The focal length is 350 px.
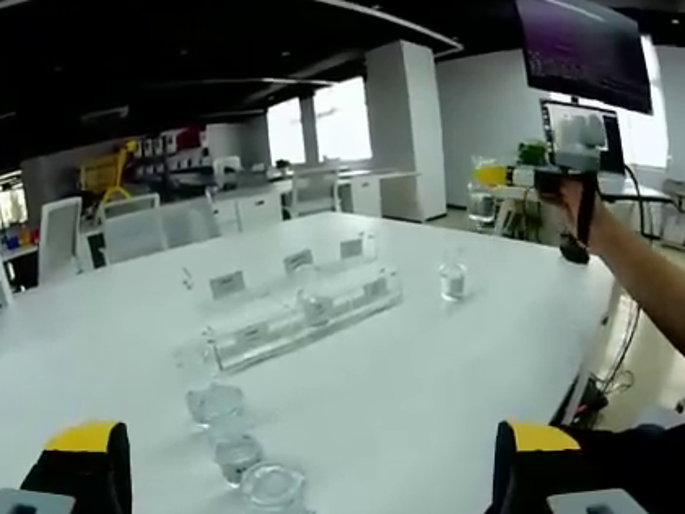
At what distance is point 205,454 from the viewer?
278mm

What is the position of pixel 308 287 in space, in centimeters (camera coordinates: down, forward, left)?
(4.6, 52.5, 5.2)

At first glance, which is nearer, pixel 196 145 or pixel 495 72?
pixel 495 72

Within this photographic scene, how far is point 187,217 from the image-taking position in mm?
1229

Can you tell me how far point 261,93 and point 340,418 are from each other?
6.145 meters

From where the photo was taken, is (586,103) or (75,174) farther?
(75,174)

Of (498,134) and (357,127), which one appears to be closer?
(498,134)

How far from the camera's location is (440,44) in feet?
14.400

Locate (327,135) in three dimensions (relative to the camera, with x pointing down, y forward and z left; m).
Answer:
(-2.090, 5.720, 0.227)

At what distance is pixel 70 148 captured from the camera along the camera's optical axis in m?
3.986

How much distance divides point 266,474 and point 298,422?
0.164 metres

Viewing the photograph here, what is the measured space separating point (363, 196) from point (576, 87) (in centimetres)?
276.0

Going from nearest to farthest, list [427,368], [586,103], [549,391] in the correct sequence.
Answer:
[549,391]
[427,368]
[586,103]

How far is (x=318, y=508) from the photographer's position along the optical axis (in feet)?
0.733

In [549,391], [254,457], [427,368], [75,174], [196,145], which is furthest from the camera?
[196,145]

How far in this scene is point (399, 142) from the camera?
179.45 inches

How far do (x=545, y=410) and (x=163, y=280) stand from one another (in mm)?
852

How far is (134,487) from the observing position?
22.3cm

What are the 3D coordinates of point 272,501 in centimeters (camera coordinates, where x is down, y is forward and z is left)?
(13.3, 15.1, 3.5)

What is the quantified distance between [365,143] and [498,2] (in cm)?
304.8

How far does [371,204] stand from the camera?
11.621 ft

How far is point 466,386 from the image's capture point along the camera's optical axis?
36.3cm

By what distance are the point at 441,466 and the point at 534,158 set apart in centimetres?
300.2
